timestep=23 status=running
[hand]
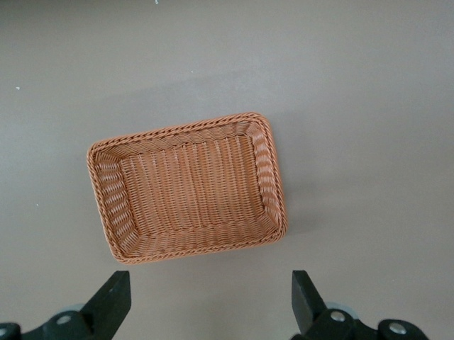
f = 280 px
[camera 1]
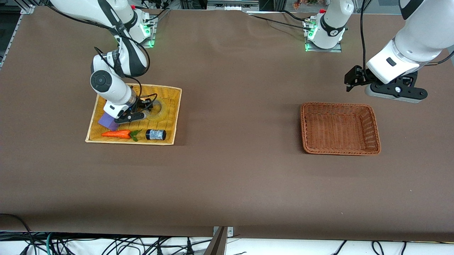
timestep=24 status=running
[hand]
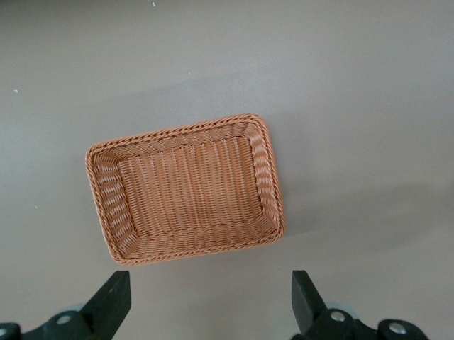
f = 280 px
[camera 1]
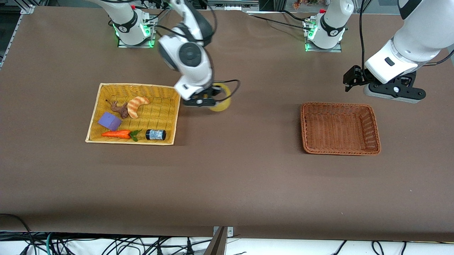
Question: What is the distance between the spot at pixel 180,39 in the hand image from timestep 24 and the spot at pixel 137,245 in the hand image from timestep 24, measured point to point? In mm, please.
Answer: 430 millimetres

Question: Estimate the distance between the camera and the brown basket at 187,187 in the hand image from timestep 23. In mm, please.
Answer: 567 millimetres

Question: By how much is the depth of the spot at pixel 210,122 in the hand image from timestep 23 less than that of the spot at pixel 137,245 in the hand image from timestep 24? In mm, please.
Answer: 92 millimetres

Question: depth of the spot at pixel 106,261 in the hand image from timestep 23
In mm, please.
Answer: 600 millimetres

